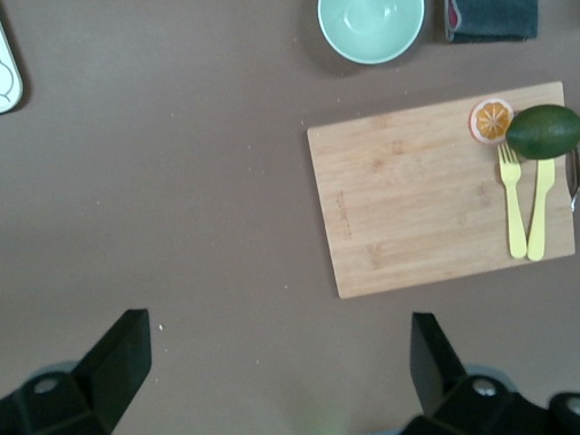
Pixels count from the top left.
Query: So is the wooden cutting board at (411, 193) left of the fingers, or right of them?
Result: right
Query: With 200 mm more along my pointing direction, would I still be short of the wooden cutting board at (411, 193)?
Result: yes
